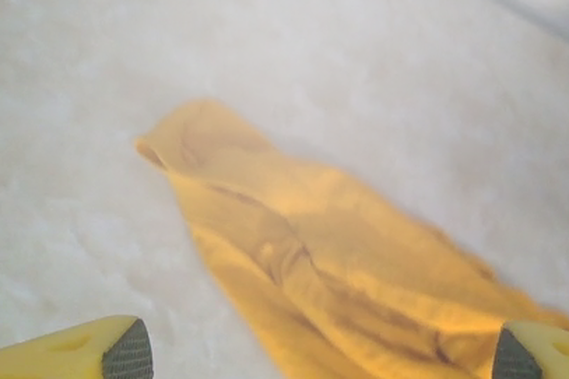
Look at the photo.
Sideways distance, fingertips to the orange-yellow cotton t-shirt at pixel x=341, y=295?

0.013 m to the right

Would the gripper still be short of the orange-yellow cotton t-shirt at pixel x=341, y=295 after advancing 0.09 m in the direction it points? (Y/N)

Y

